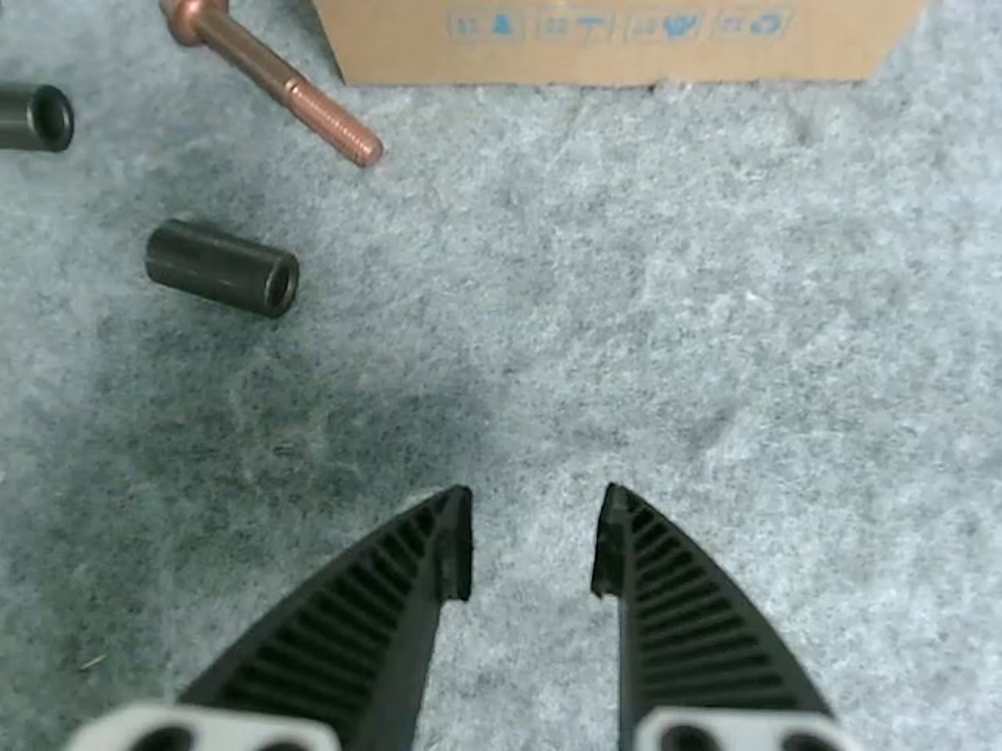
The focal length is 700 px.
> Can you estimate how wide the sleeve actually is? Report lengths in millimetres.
17 millimetres
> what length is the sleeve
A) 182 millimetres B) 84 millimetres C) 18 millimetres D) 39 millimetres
D) 39 millimetres
